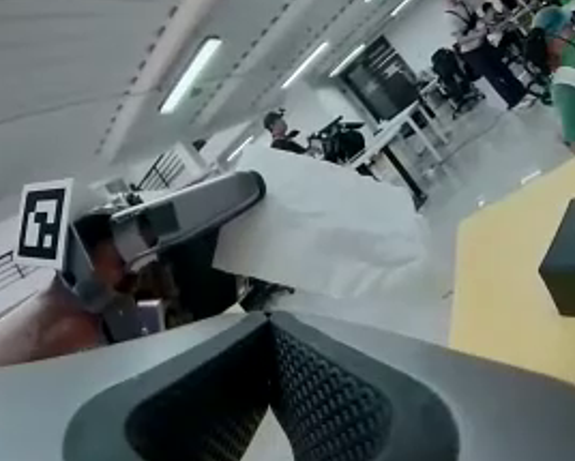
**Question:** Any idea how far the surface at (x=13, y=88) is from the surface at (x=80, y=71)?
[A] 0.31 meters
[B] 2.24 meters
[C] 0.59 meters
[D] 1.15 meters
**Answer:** [C] 0.59 meters

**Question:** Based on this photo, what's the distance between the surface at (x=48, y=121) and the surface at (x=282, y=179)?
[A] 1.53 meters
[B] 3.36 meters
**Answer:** [B] 3.36 meters

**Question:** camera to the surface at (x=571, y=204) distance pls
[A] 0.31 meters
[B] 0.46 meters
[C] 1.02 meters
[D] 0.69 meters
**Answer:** [A] 0.31 meters

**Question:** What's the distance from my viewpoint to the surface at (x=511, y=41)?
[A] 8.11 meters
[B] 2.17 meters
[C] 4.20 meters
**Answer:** [C] 4.20 meters

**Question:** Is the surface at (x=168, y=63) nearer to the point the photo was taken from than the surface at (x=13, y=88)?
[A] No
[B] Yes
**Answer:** [A] No

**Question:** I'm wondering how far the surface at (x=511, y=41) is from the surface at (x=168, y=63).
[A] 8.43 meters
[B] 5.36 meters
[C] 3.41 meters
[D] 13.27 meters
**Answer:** [B] 5.36 meters

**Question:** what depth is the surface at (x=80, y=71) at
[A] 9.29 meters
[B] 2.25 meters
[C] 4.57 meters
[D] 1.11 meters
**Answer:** [B] 2.25 meters

